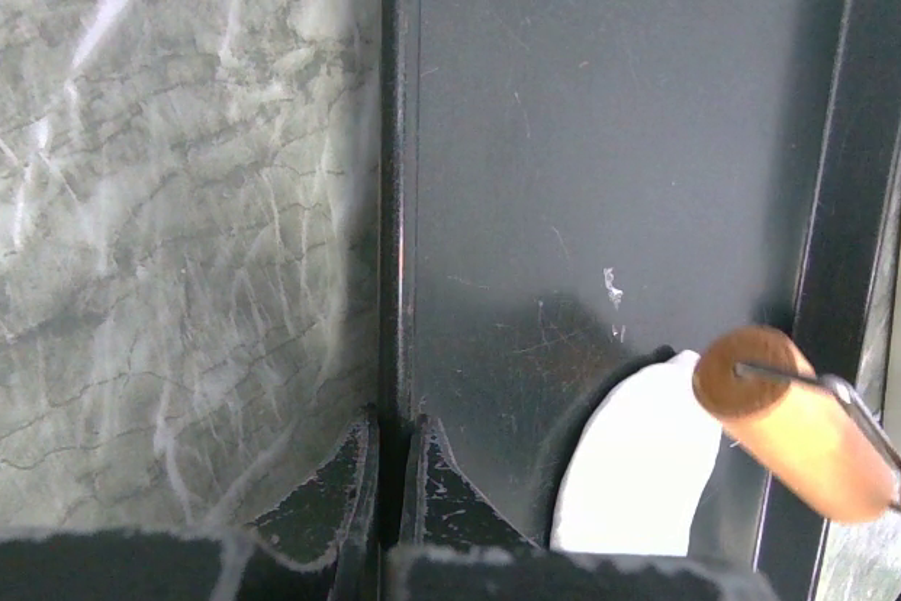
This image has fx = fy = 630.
<question>Determine whether the wooden roller at pixel x=784, y=420 is narrower than 1.4 centimeters.</question>
<answer>No</answer>
<question>What is the depth value of the black tray at pixel x=660, y=141 (cm)? A rough figure will do.</question>
<answer>20 centimeters</answer>
